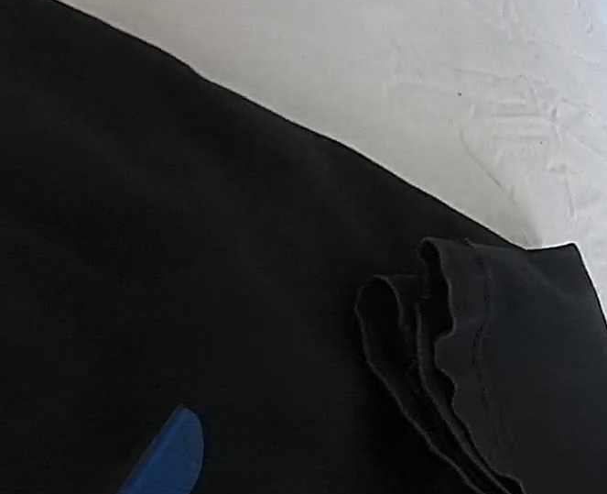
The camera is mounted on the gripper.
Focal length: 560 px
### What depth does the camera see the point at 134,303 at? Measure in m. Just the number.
0.141

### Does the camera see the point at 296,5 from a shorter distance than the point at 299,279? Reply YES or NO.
NO.

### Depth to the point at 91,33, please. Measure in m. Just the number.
0.152

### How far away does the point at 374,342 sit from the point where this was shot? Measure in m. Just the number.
0.179

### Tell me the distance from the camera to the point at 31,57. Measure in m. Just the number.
0.140

